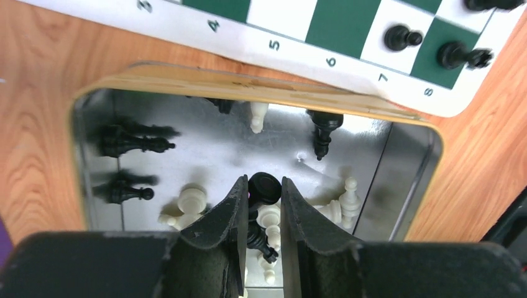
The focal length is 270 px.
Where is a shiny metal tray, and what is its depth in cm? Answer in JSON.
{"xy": [384, 152], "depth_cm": 19.5}
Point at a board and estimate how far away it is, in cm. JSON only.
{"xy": [312, 38], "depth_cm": 16.0}
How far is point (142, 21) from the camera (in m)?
0.145
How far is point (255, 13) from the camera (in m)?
0.150
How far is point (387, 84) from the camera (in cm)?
17.7
